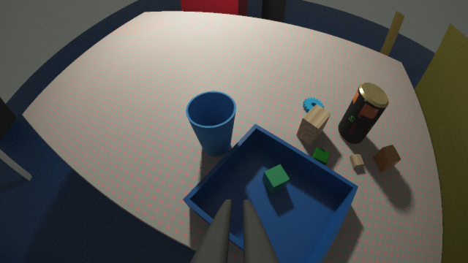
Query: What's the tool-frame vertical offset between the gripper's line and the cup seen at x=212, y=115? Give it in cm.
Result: 5.7 up
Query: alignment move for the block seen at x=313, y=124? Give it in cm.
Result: 13.4 right and 4.4 up
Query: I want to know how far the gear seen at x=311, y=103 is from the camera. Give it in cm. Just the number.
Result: 43.2
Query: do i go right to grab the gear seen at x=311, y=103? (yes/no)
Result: Yes.
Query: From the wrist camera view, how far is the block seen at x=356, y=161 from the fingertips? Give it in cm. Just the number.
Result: 29.0
